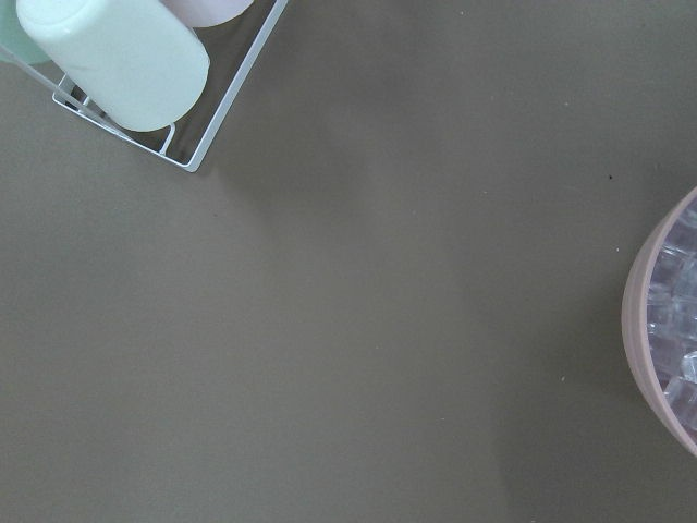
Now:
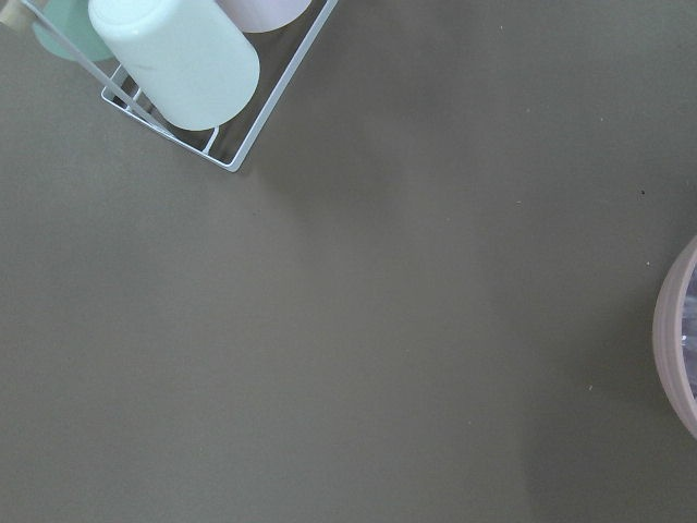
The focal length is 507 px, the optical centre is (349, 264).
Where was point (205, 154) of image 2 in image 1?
[162, 154]
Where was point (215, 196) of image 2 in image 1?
[174, 198]
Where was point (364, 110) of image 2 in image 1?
[324, 103]
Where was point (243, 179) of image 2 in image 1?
[202, 179]
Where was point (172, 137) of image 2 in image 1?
[127, 139]
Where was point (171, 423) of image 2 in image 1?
[139, 432]
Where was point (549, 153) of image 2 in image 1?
[514, 140]
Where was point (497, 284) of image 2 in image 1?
[465, 277]
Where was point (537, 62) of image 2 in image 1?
[499, 47]
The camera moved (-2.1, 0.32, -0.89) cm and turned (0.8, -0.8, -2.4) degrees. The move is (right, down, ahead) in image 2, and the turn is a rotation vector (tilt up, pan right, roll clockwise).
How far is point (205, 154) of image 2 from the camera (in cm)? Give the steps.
Same point in image 1: (162, 154)
Lens distortion: small
Corrected for the turn = (162, 154) rotated by (-0.8, 0.8, 2.4) degrees = (175, 154)
Shift in x = 175 − 205 = -30 px
Pixels from centre = 175 − 349 = -174 px
Depth = (focal length × move right − pixels from centre × move ahead) ÷ shift = (507 × (-2.1) − (-174) × (-0.89)) ÷ (-30) = (-1064.7 − 154.86) ÷ (-30) = -1219.56 ÷ (-30) = 40.7 cm
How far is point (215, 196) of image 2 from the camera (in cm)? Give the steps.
Same point in image 1: (174, 198)
Lens distortion: small
Corrected for the turn = (174, 198) rotated by (-0.8, 0.8, 2.4) degrees = (185, 198)
Shift in x = 185 − 215 = -30 px
Pixels from centre = 185 − 349 = -164 px
Depth = (focal length × move right − pixels from centre × move ahead) ÷ shift = (507 × (-2.1) − (-164) × (-0.89)) ÷ (-30) = (-1064.7 − 145.96) ÷ (-30) = -1210.66 ÷ (-30) = 40.4 cm
